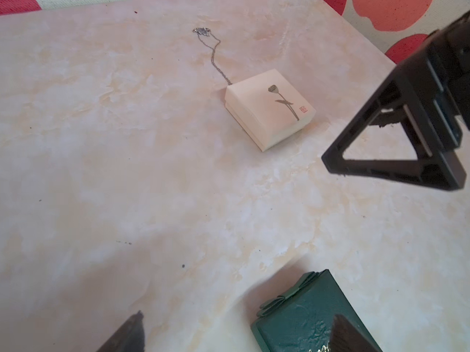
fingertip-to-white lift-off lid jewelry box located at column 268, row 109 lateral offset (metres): right 0.04
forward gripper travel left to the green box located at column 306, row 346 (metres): 0.06
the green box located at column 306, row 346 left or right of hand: right
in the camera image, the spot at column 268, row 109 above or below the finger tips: above
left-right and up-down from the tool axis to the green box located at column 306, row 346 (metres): right 0.05, down 0.11
